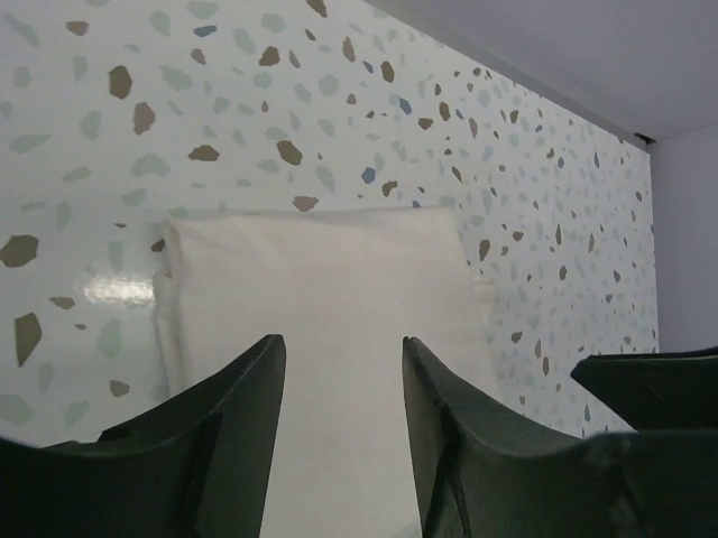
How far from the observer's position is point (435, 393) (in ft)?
0.305

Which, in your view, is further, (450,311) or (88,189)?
(450,311)

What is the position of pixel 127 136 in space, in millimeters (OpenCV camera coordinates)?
(-142, -81, 257)

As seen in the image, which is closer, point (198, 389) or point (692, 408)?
point (198, 389)

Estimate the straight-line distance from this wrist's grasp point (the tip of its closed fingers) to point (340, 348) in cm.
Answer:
18.5

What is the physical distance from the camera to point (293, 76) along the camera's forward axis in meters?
0.324

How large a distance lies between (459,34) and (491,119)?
0.300 ft

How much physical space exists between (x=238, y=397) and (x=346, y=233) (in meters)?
0.254

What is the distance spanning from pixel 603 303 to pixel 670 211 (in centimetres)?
26.2

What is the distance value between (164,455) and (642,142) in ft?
2.711

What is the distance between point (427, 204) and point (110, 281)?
0.258 m

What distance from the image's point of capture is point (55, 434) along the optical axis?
0.227 meters

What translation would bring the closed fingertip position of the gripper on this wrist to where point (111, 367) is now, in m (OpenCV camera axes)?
(-0.135, 0.029, 0.095)

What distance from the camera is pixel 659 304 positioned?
0.688 m

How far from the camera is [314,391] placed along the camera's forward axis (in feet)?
1.031

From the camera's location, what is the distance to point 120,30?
25.9cm

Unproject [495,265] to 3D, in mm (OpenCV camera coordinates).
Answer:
(130, -8, 442)

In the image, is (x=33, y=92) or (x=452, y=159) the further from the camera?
(x=452, y=159)

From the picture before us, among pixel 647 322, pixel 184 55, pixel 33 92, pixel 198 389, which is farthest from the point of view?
pixel 647 322

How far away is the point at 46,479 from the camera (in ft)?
0.135

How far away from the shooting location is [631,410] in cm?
25.6

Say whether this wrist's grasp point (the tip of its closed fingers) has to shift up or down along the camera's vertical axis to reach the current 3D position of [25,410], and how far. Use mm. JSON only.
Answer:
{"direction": "down", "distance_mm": 46}

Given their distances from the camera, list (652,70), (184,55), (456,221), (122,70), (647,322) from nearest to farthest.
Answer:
(122,70) → (184,55) → (456,221) → (652,70) → (647,322)

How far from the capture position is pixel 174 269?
266 mm

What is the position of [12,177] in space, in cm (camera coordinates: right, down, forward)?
(-18.4, -4.9, 22.5)

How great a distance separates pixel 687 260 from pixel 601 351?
25.7 cm

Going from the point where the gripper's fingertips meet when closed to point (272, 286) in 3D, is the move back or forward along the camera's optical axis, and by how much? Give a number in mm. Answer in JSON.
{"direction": "forward", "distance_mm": 154}
